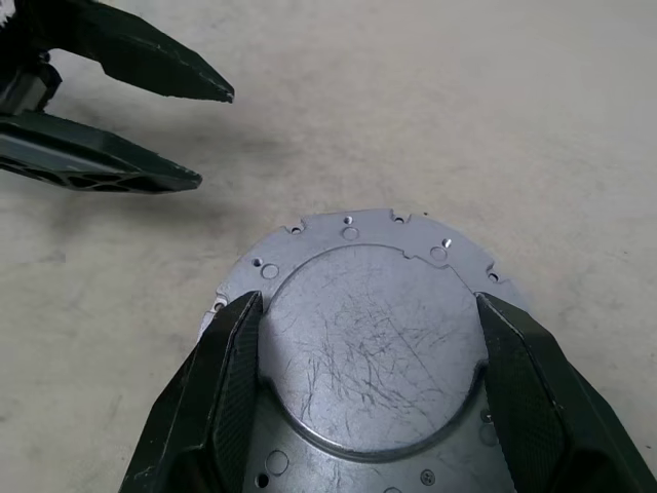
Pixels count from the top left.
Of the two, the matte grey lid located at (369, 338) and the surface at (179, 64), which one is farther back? The surface at (179, 64).
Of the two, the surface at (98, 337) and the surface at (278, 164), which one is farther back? The surface at (278, 164).
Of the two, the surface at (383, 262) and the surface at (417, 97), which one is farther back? The surface at (417, 97).
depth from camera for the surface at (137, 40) About 11.9 centimeters.
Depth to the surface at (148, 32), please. About 12.0 centimeters.
